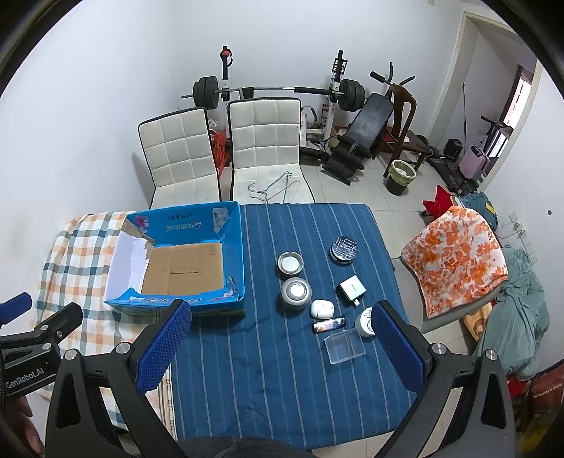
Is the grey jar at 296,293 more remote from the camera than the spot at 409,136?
no
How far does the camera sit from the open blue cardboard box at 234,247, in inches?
19.8 inches
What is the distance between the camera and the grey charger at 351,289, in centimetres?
50.8 centimetres
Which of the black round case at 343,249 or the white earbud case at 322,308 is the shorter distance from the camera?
the white earbud case
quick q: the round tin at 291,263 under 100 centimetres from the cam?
yes
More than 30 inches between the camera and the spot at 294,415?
no
